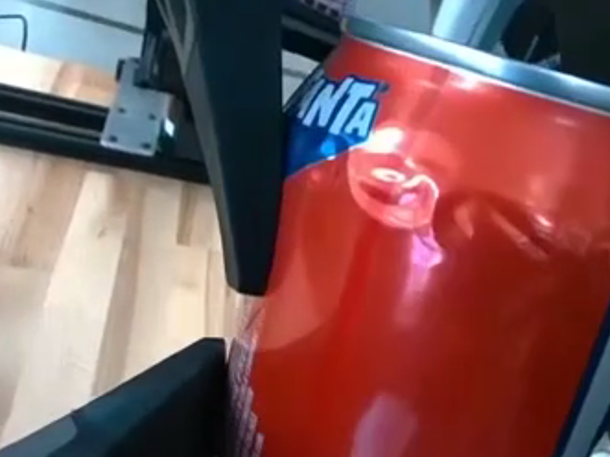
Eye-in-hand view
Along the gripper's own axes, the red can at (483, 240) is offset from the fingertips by 0.4 cm to the right, 3.4 cm up and 3.2 cm back.
